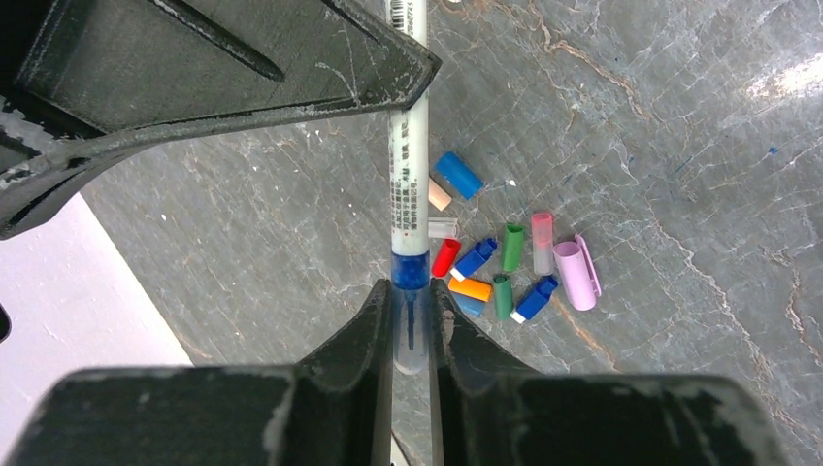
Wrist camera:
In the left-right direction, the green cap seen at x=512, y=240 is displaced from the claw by 6.3 cm to the right.
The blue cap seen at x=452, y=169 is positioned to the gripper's right.
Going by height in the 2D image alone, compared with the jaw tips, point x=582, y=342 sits lower.
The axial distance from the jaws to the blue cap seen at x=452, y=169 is 11.9 cm.
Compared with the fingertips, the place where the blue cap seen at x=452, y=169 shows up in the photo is higher.
